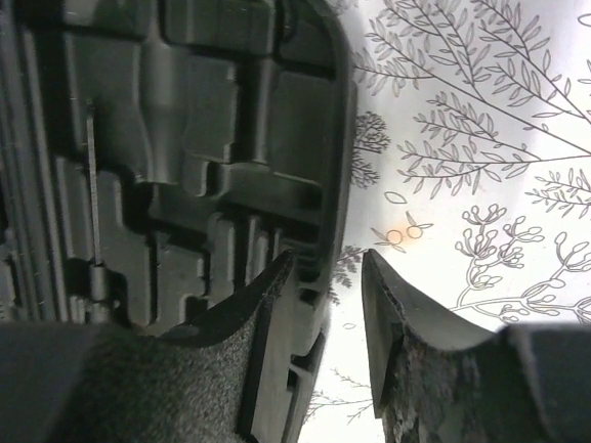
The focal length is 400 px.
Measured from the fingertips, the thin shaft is twelve centimetres away.
